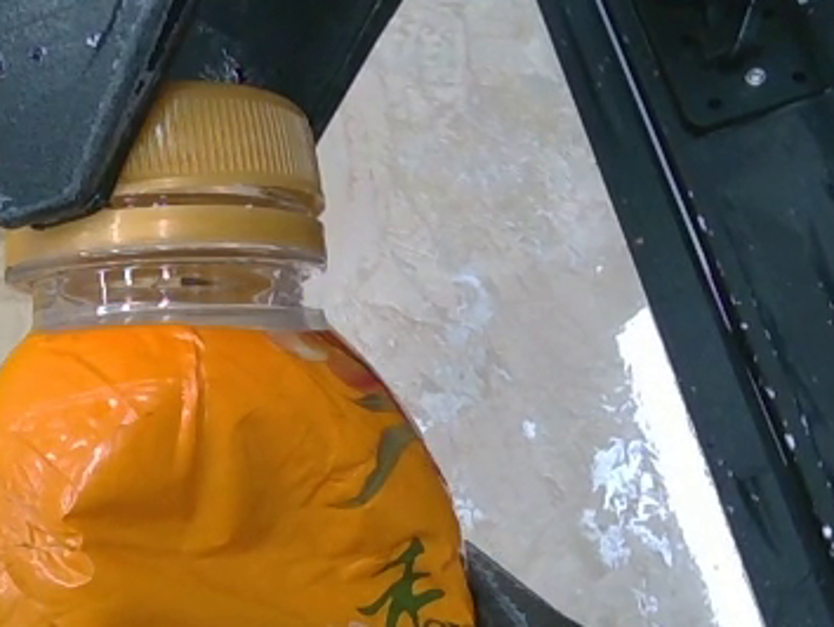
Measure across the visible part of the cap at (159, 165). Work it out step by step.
True span ≈ 1.7 cm
Edge pixels: (156, 101), (164, 249)
Apparent span = √((164 - 156)² + (249 - 101)²) = 148 px
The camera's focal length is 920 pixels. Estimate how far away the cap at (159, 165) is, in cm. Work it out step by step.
Distance = focal length · true span / apparent span = 920 · 1.7 / 148 = 10.6 cm
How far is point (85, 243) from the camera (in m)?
0.10
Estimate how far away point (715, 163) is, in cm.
45.0
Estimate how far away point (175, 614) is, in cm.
9.0
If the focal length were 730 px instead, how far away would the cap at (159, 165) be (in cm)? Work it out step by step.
Distance = focal length · true span / apparent span = 730 · 1.7 / 148 = 8.4 cm
